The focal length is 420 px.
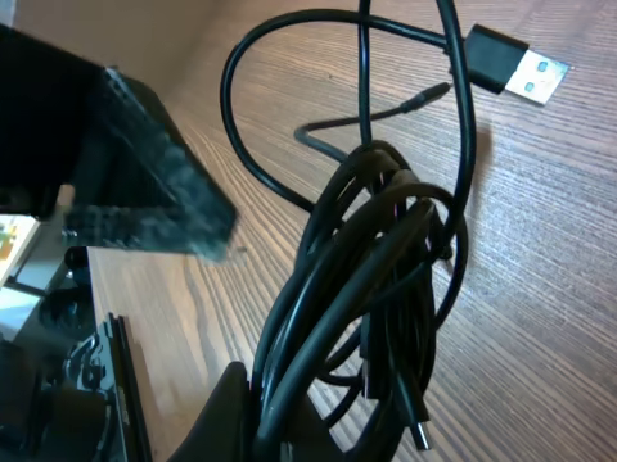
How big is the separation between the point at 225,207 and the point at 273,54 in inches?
16.89

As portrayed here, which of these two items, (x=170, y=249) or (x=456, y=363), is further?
(x=456, y=363)

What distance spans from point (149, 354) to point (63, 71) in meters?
0.34

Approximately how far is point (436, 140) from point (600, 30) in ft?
0.32

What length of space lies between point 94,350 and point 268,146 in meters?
0.30

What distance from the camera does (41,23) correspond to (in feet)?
2.05

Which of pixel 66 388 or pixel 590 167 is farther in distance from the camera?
pixel 66 388

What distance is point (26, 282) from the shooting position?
83.61 inches

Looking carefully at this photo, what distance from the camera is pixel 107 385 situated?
385 millimetres

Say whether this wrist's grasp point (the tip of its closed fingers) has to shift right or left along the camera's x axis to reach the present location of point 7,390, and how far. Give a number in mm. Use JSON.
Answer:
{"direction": "left", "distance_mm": 216}

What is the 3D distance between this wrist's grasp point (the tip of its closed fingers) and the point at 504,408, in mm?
145

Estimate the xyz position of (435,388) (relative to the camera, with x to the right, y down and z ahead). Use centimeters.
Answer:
(6.3, 7.9, 21.7)

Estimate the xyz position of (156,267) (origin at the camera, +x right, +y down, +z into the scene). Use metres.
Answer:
(-0.182, 0.044, 0.481)

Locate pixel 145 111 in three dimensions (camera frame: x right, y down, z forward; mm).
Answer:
(-54, -40, 133)

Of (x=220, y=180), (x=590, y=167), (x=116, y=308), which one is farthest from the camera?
(x=116, y=308)

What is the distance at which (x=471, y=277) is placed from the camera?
0.745ft

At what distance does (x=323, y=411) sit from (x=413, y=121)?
0.20 meters

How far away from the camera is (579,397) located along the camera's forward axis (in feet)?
0.59

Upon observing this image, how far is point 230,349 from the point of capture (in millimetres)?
331

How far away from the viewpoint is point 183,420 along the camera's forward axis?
0.34 m

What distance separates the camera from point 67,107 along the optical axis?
141 mm

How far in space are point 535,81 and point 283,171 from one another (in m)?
0.20

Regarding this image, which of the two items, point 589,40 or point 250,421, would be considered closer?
point 250,421

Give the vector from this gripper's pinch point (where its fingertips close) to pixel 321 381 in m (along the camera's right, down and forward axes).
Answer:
(0.018, 0.060, 0.168)

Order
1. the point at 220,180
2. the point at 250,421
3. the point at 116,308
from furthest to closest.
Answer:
1. the point at 116,308
2. the point at 220,180
3. the point at 250,421

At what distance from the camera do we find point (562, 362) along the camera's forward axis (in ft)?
0.61

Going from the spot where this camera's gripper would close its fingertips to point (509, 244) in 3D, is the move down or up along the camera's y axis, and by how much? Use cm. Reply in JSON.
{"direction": "up", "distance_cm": 2.8}
